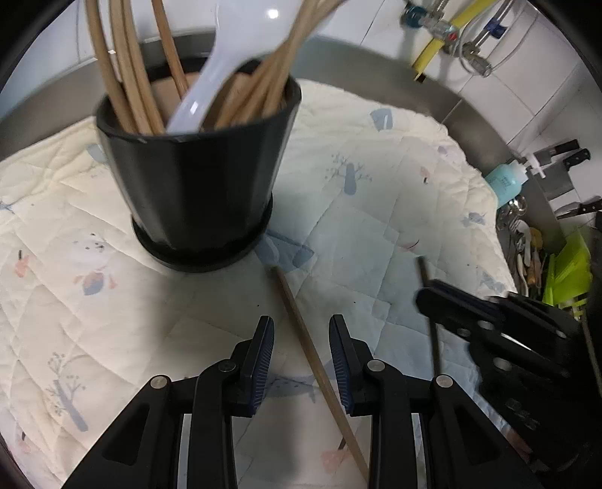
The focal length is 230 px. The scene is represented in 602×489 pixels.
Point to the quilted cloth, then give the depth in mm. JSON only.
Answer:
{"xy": [377, 196], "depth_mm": 233}

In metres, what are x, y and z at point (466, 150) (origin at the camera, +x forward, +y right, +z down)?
(0.378, 0.369, -0.248)

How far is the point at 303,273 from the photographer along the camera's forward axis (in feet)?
0.575

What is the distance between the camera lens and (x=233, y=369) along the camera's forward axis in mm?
76

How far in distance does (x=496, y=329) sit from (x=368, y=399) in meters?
0.082

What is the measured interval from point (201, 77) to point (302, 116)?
168 mm

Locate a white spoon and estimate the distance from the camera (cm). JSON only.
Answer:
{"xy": [203, 98], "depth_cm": 9.8}

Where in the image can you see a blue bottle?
(504, 184)

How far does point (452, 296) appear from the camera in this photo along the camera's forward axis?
113 mm

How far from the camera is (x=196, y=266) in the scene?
143 millimetres

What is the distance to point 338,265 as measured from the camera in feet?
0.613

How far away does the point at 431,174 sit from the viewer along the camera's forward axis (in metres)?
0.289

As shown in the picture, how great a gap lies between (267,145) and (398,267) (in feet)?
0.550

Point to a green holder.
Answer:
[568,267]

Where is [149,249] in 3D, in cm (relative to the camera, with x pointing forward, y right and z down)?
(13.5, -10.4, -0.8)

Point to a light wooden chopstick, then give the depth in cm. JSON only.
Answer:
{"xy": [313, 357], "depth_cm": 15.1}

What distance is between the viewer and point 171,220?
10.1 centimetres

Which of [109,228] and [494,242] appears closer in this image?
[109,228]

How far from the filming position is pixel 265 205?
15.2 cm

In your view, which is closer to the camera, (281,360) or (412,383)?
(412,383)

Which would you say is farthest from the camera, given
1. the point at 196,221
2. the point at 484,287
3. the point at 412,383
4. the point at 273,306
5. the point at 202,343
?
the point at 484,287

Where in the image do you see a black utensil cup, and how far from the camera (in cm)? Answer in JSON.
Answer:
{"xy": [196, 180], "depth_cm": 8.0}

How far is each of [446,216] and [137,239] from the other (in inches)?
13.40
